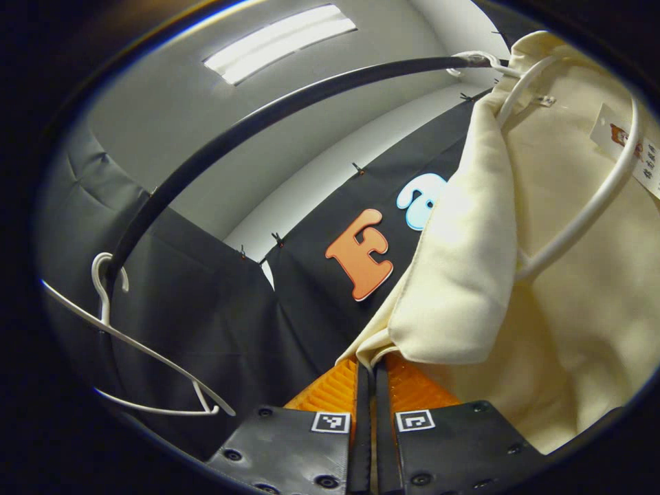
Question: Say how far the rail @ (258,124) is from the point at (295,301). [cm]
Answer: 88

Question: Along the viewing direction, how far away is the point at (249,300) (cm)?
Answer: 87

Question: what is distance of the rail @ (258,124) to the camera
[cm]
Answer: 15

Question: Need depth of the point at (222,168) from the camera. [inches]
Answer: 65

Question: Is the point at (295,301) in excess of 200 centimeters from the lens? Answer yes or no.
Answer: no

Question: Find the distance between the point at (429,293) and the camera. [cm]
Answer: 11

